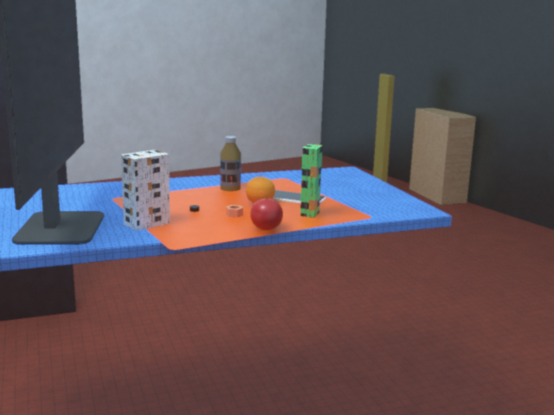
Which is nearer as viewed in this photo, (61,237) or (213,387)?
(61,237)

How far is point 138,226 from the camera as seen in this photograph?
155.9 centimetres

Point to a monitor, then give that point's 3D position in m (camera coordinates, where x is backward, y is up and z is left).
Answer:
(43, 114), at (-1.395, 0.192, 0.481)

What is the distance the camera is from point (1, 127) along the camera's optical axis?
2575 mm

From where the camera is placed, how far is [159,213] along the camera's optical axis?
1592 millimetres

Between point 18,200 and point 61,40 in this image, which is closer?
point 18,200

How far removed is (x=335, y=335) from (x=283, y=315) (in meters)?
0.271

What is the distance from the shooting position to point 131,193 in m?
1.549

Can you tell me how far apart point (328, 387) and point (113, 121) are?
10.476 ft

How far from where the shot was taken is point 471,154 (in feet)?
14.896

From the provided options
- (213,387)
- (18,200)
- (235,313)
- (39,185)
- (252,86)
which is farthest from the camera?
(252,86)

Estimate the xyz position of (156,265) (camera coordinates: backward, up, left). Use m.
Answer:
(-3.409, -0.294, 0.608)

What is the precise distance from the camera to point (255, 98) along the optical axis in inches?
218.47

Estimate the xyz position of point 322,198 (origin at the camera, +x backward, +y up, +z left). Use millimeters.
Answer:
(-1830, 25, -123)

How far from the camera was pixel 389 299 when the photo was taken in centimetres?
308.1

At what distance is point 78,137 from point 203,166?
3717mm

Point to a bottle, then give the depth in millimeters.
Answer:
(230, 165), 1887 millimeters

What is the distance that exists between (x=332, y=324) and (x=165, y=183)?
144.3cm

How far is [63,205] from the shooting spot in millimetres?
1743
